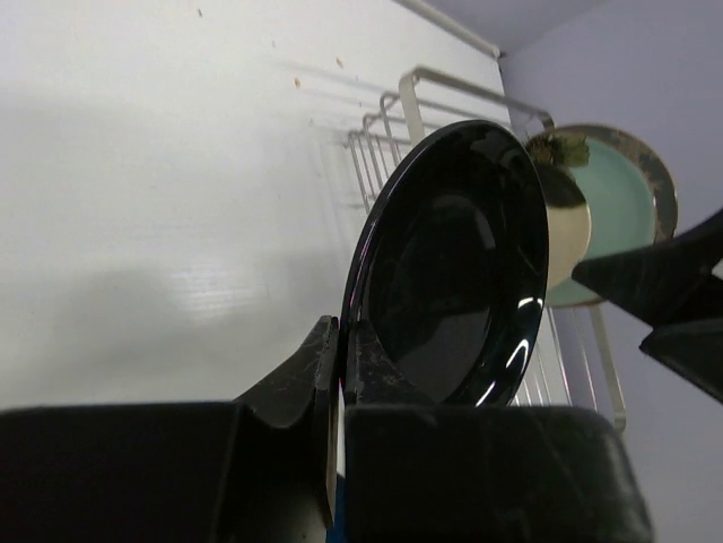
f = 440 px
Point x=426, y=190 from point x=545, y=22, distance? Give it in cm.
about 73 centimetres
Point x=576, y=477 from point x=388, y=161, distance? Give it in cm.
about 47 centimetres
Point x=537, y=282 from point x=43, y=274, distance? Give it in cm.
about 27 centimetres
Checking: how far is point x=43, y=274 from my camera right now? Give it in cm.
about 24 centimetres
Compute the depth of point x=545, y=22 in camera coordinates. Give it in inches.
about 29 inches
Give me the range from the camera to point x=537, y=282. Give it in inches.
about 9 inches
